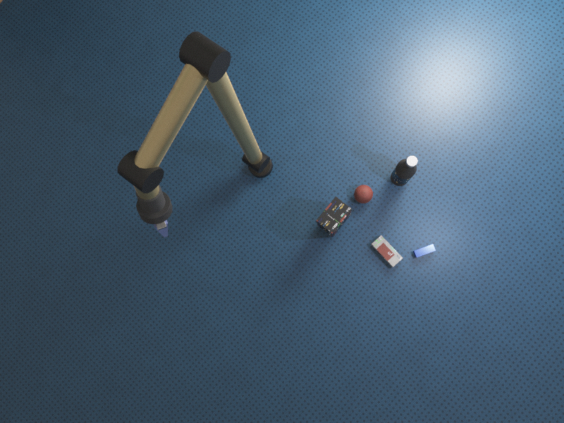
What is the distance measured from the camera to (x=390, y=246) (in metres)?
1.40

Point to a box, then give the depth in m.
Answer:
(386,251), 1.397 m

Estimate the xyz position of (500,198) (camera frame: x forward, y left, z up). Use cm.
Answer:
(140.3, -71.0, 4.2)

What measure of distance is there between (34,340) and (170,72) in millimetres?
1079

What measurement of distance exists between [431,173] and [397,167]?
197 millimetres

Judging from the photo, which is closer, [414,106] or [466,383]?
[466,383]

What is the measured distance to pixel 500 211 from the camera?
1.40 meters

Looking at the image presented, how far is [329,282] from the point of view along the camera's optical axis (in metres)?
1.43

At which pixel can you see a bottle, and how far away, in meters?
(404, 170), 1.282 meters

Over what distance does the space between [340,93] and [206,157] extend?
523mm

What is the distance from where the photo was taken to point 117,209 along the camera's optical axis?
5.088ft

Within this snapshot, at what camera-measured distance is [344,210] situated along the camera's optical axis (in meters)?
1.29

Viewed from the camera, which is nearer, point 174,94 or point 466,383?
point 174,94

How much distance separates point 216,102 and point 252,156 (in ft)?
1.24

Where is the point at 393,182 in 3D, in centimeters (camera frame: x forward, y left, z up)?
(143.6, -37.2, 9.5)

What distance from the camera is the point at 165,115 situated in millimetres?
808

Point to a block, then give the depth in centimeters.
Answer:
(424, 250), 138.6 centimeters

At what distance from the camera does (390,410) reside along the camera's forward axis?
4.462ft

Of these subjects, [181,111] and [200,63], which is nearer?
[200,63]

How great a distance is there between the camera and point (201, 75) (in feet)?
2.53
